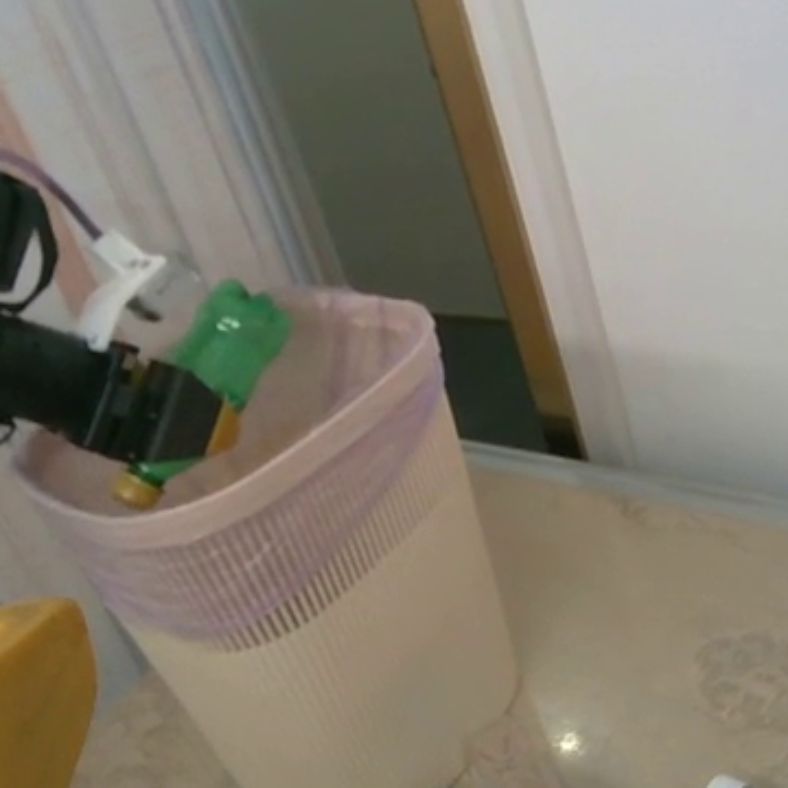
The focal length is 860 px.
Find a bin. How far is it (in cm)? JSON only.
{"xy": [307, 592], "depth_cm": 47.1}
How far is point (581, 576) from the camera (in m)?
0.74
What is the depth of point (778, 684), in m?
0.59
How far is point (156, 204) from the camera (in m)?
0.85
